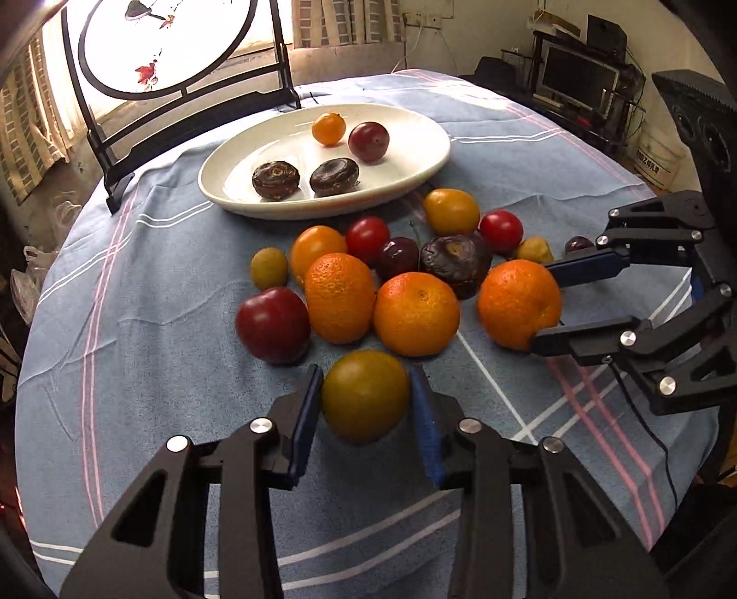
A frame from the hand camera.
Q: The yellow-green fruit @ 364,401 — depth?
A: It's 10.1 centimeters away.
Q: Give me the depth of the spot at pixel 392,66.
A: It's roughly 90.5 centimeters from the lens.
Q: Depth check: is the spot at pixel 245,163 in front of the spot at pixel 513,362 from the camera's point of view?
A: Nope.
